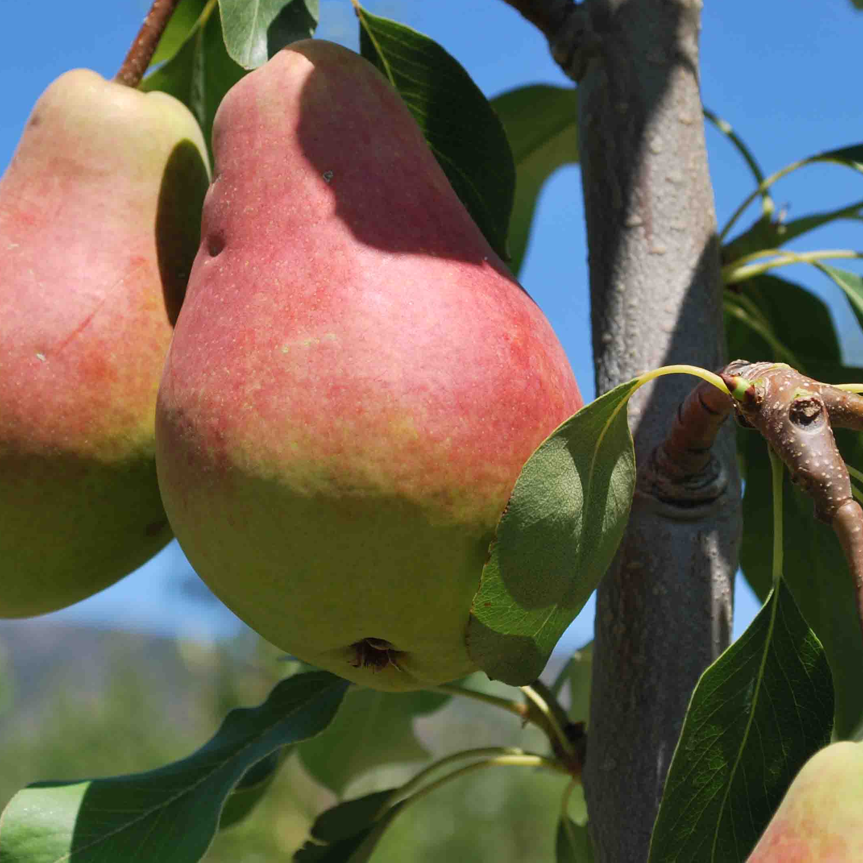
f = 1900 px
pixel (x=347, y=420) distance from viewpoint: 28.4 cm
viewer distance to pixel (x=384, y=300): 29.5 cm
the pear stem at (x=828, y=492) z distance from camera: 27.3 cm
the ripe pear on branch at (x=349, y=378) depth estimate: 28.7 cm
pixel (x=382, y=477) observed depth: 28.1 cm
